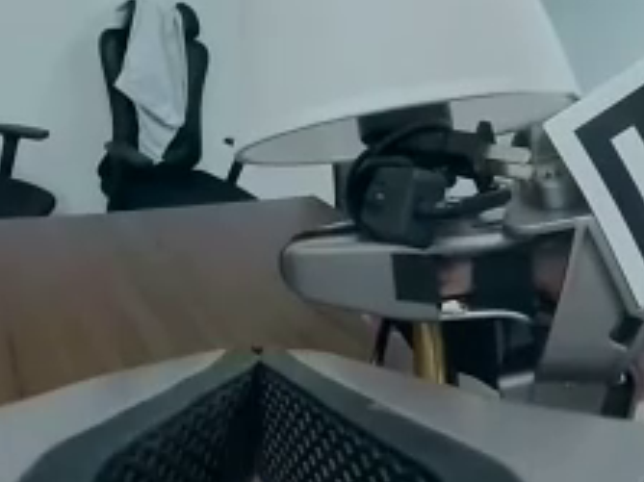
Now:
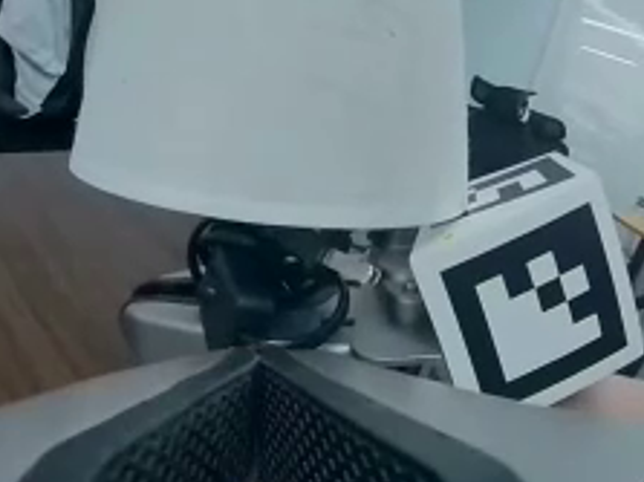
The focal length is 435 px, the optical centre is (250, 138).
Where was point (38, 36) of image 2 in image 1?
[158, 90]
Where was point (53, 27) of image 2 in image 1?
[171, 81]
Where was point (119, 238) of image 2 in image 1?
[260, 290]
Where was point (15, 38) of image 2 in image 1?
[137, 94]
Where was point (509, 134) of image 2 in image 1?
hidden
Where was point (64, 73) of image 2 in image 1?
[184, 124]
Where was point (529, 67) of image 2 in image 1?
out of view
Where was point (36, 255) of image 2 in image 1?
[185, 308]
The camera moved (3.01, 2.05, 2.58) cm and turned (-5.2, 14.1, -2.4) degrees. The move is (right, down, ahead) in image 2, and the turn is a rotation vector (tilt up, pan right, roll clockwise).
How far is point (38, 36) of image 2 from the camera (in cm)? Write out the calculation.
In image 1: (158, 90)
Lens distortion: too large to triangulate
Depth ≈ 149.3 cm
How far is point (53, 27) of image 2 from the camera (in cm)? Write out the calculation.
In image 1: (171, 81)
Lens distortion: too large to triangulate
Depth ≈ 153.8 cm
